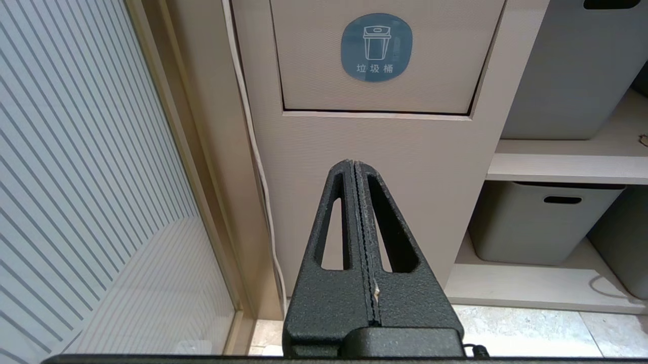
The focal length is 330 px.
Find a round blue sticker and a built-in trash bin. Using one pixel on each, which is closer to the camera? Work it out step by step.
Round blue sticker: pixel (376, 36), depth ≈ 45.7 cm
Built-in trash bin: pixel (534, 218), depth ≈ 80.0 cm
Depths: 45.7 < 80.0
Closer: round blue sticker
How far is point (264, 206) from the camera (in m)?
0.628
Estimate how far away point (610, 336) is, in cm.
81.3
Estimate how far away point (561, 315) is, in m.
0.856
